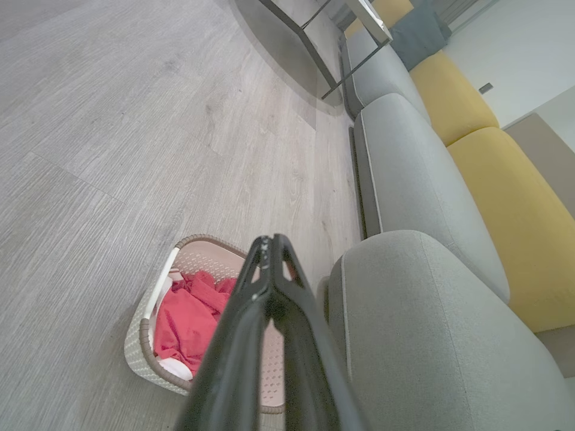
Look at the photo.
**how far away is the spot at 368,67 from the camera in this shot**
Approximately 1.936 m

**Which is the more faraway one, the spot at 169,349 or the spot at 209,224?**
The spot at 209,224

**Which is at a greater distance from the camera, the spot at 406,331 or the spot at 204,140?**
The spot at 204,140

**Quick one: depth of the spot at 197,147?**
Approximately 0.789 m

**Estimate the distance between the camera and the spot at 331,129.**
Approximately 1.579 m

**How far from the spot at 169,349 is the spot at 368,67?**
Approximately 2.048 m

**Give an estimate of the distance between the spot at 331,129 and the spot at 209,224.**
Approximately 1.094 m

